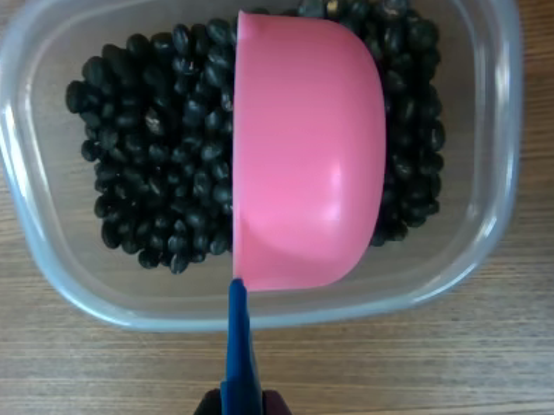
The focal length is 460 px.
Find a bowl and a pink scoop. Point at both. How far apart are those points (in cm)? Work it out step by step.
Bowl: at (63, 24), depth ≈ 13.8 cm
Pink scoop: at (310, 126), depth ≈ 11.4 cm
Offset across the image ≈ 8.1 cm
Depth offset = 13.8 - 11.4 = 2.4 cm
Total distance = sqrt(offset across the image^2 + depth offset^2) = sqrt(8.1^2 + 2.4^2) = 8.4 cm
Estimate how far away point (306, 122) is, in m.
0.11
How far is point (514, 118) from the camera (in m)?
0.13
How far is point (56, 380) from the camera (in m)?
0.27
